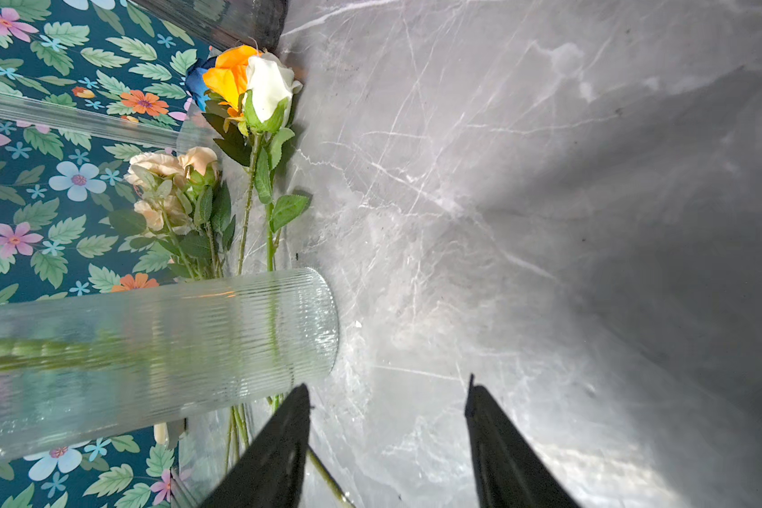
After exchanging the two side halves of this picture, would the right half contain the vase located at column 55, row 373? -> yes
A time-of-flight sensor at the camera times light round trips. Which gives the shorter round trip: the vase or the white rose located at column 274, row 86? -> the vase
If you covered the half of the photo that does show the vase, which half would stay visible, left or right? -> right
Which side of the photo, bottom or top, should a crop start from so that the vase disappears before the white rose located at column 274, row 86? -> bottom
